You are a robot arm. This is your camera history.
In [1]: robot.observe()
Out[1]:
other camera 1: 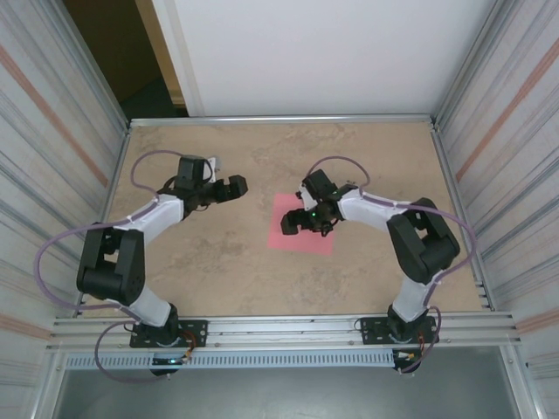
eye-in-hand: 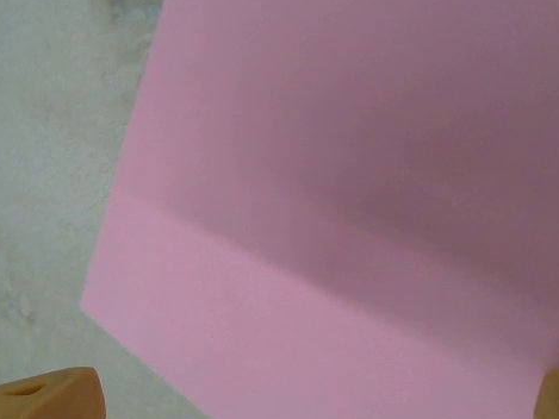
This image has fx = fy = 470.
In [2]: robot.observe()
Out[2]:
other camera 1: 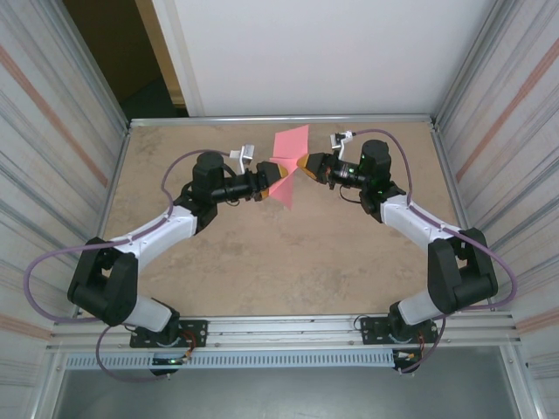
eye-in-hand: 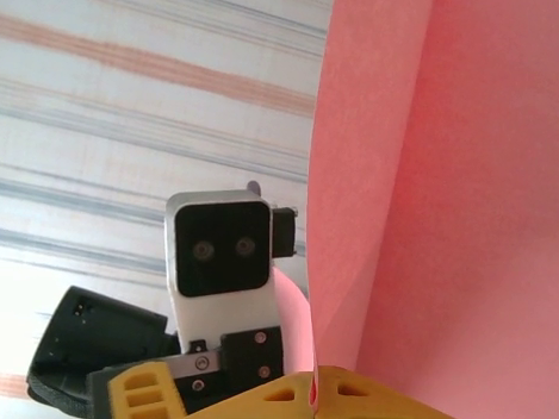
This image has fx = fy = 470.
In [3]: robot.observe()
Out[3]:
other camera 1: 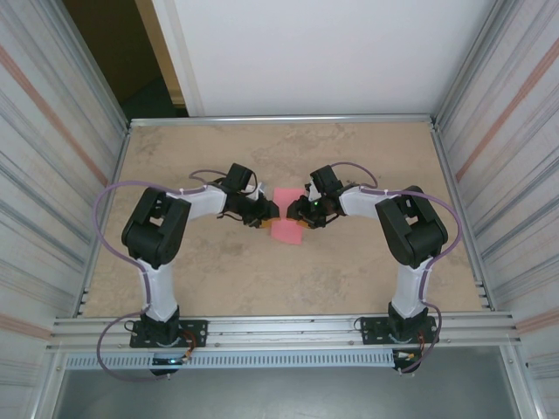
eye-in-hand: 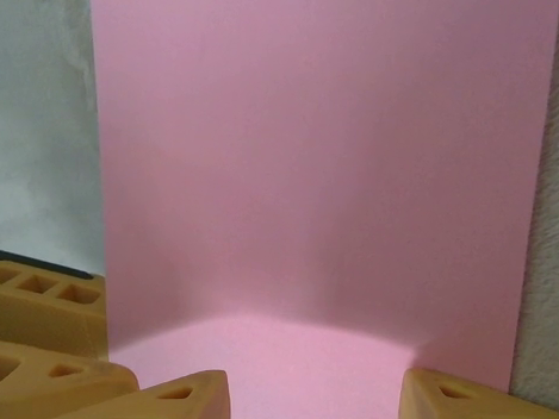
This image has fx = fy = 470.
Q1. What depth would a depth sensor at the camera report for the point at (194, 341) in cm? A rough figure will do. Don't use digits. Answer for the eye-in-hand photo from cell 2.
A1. twenty-one centimetres

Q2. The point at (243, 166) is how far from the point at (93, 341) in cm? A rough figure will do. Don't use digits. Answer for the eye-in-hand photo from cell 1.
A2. nine centimetres

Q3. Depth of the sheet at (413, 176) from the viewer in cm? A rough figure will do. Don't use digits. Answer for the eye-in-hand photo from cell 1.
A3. ten centimetres

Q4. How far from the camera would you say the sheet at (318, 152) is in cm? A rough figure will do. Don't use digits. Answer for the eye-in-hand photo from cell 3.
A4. nine centimetres

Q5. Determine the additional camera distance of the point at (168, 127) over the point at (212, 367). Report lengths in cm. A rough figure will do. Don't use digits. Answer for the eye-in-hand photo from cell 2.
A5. fifty-one centimetres

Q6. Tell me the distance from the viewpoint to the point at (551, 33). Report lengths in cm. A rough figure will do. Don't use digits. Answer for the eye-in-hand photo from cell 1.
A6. eight centimetres

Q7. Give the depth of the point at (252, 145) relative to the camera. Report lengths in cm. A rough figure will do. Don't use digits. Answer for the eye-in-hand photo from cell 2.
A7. seventy-three centimetres

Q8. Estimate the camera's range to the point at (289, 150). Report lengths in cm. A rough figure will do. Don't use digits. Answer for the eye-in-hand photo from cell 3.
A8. nine centimetres

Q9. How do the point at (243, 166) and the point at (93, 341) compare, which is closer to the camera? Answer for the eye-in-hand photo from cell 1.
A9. the point at (243, 166)

